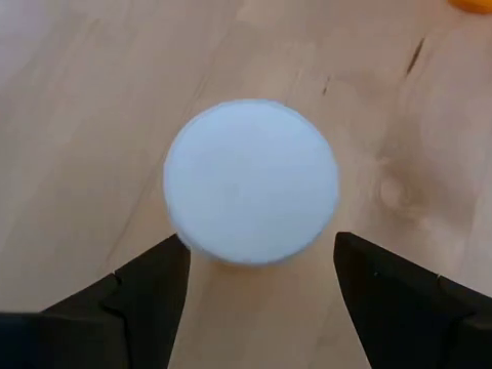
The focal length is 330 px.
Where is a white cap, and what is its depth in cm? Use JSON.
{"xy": [251, 179], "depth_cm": 8.4}
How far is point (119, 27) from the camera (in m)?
0.180
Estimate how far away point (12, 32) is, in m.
0.178
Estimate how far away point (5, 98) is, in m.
0.165
